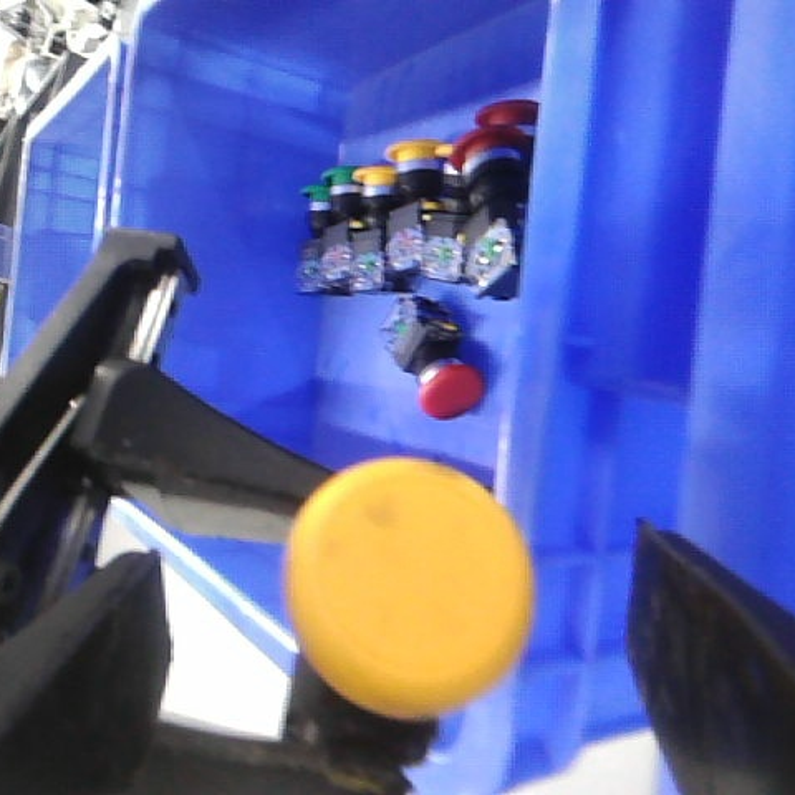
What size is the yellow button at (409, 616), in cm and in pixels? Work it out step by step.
Real span ≈ 3.7 cm
Endpoints: (409, 459), (409, 717)
Span in pixels = 717 − 459 = 258 px
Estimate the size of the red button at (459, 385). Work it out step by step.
Real span ≈ 3.6 cm
Endpoints: (427, 413), (477, 371)
Span in pixels = √((477 − 427)² + (413 − 371)²) = 65 px
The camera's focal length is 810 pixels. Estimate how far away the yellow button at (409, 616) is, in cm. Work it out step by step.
Distance from the camera = focal length × real span ÷ span in pixels = 810 × 3.7 ÷ 258 = 11.6 cm
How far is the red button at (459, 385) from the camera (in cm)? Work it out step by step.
Distance from the camera = focal length × real span ÷ span in pixels = 810 × 3.6 ÷ 65 = 44.9 cm
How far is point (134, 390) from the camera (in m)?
0.159
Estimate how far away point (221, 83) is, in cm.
56.2
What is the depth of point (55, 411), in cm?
16.6
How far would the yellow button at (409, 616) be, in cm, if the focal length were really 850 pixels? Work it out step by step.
Distance from the camera = focal length × real span ÷ span in pixels = 850 × 3.7 ÷ 258 = 12.2 cm
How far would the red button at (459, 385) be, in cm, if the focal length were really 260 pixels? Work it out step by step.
Distance from the camera = focal length × real span ÷ span in pixels = 260 × 3.6 ÷ 65 = 14.4 cm
